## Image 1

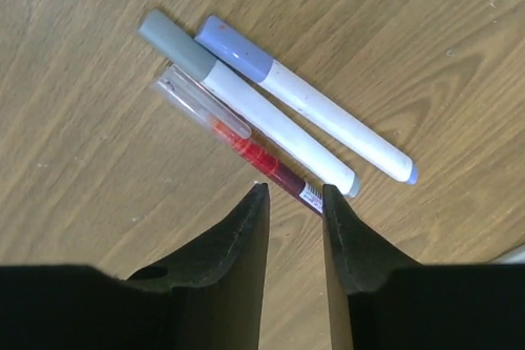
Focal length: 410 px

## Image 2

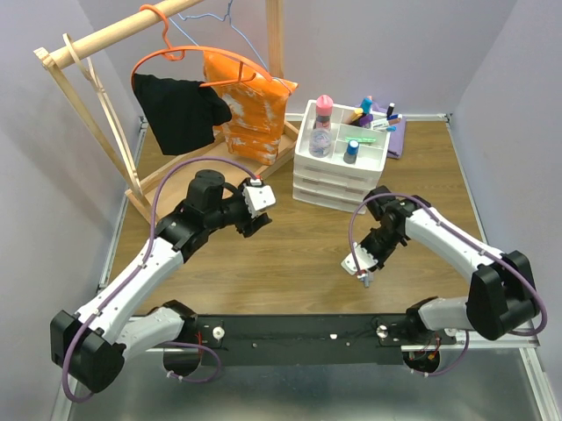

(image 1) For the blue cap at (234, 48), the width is 0.012 meters.
